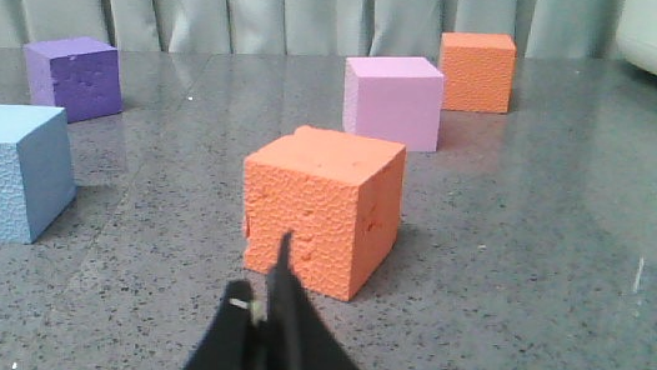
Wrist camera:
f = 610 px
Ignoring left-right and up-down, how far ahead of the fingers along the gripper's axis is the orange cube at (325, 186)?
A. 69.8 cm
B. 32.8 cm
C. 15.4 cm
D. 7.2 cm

C. 15.4 cm

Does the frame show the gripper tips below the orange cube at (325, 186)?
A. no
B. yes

B. yes

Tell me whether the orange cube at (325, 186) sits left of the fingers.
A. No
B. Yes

A. No

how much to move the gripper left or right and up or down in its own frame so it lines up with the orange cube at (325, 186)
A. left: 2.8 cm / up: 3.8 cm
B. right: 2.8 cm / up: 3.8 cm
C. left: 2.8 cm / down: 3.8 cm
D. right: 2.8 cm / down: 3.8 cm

D. right: 2.8 cm / down: 3.8 cm

